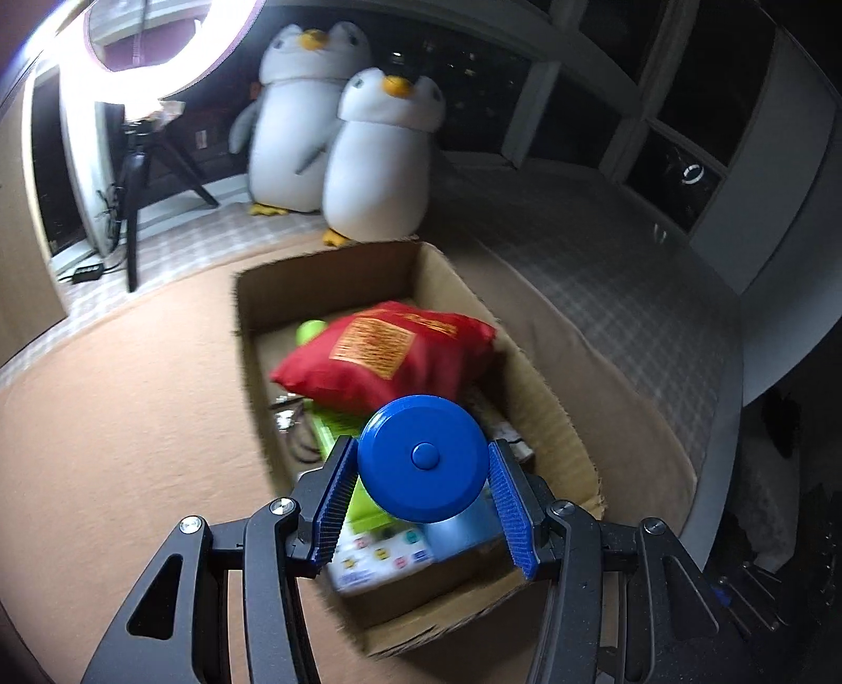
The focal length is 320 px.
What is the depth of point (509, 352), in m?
0.226
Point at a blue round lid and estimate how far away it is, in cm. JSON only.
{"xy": [422, 454], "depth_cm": 10.5}
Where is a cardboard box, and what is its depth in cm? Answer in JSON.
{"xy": [404, 613], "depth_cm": 15.2}
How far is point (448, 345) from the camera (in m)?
0.189
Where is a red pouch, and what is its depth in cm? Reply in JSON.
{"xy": [393, 350], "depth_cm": 17.5}
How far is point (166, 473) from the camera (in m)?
0.168
